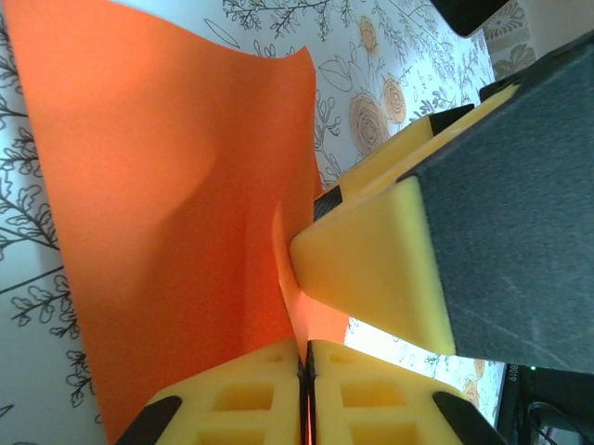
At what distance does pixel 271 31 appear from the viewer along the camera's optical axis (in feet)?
0.44

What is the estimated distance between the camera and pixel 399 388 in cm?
6.6

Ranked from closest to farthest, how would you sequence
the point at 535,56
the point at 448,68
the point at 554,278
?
the point at 554,278 → the point at 448,68 → the point at 535,56

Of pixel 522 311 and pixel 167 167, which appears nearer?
pixel 522 311

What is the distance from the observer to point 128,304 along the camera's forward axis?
0.275ft

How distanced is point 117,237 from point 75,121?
0.088ft

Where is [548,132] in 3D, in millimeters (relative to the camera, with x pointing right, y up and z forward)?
(42, 15, 60)

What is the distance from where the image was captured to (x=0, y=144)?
0.07 m

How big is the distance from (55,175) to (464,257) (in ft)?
0.27

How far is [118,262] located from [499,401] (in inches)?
13.20

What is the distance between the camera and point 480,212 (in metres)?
0.06

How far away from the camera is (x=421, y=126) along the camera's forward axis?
126mm

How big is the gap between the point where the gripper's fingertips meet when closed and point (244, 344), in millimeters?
23

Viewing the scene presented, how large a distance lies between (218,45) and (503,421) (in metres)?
0.34

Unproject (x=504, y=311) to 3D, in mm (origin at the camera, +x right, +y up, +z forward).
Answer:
(38, -16, 66)

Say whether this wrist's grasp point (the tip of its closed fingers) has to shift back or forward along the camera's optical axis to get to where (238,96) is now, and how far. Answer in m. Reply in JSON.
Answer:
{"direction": "forward", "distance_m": 0.023}

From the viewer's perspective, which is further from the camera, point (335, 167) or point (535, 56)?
point (535, 56)

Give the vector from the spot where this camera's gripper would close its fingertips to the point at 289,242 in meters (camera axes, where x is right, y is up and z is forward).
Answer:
(-0.005, 0.029, 0.000)

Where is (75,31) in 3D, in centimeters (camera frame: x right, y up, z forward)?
(-5.0, 4.3, 8.0)

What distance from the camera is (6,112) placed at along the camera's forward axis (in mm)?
72

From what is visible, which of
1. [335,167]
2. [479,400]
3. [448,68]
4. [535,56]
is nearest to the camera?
[335,167]

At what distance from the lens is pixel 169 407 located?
0.202ft

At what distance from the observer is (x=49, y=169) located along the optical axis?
0.07 m

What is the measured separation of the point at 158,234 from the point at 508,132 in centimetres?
7.9

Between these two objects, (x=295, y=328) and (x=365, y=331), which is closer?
(x=295, y=328)

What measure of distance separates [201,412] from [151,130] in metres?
0.07

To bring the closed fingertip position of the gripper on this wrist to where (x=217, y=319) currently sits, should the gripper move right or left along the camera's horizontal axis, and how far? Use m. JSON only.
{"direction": "left", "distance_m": 0.025}
